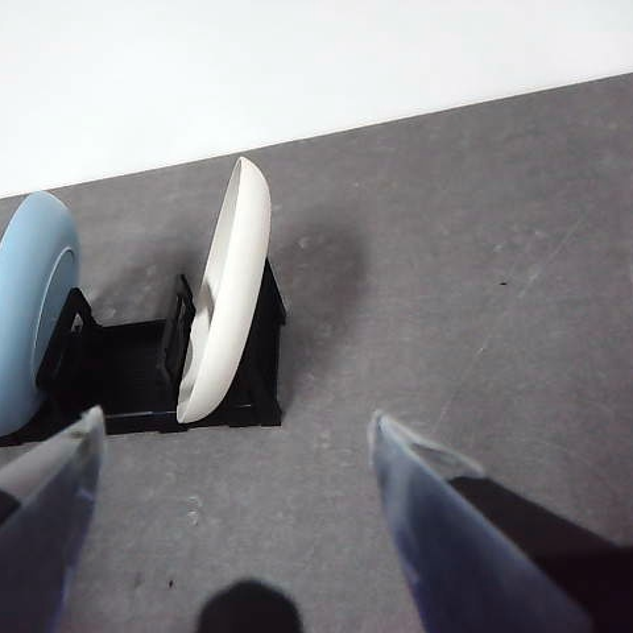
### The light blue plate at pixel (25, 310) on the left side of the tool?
yes

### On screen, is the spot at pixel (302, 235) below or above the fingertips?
In the camera image, the spot at pixel (302, 235) is above the fingertips.

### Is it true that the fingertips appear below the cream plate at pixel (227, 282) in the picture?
Yes.

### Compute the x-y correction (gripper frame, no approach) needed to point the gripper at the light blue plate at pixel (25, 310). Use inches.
You'd move 5.7 inches left and 2.8 inches down.

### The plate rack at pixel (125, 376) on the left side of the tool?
yes

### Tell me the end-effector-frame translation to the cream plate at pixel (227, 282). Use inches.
It's 0.3 inches left, 1.5 inches down and 8.6 inches forward in the gripper's frame.

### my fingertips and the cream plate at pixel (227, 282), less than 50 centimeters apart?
yes

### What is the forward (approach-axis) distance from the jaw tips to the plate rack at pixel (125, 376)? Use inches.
About 14.5 inches, forward only.

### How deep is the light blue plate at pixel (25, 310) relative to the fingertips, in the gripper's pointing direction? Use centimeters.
Around 26.3 centimeters forward.

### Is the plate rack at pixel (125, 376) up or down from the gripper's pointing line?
In the gripper's own frame, the vertical direction toward the plate rack at pixel (125, 376) is down.

